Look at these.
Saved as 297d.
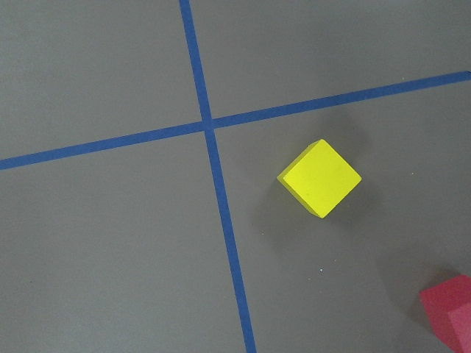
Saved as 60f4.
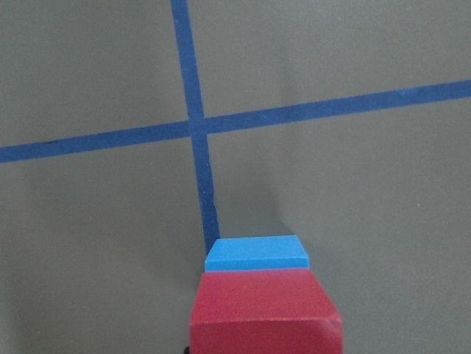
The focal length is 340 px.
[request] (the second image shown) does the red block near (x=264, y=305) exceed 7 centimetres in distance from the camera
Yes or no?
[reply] Yes
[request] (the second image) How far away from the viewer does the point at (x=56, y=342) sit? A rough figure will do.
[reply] I'd say 23 centimetres.
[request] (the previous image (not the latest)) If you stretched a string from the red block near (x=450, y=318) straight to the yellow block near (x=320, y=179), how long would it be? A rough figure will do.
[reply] About 17 centimetres apart.
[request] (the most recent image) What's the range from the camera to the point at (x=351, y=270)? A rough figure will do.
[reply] I'd estimate 21 centimetres.
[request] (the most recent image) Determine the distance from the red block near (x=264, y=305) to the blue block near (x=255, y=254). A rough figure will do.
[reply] The distance is about 4 centimetres.
